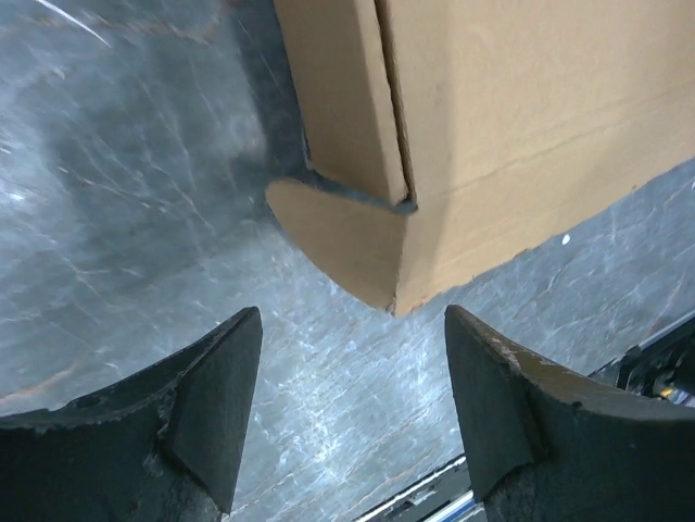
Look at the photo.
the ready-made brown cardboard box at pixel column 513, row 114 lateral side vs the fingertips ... right
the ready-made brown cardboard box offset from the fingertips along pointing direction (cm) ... 4.1
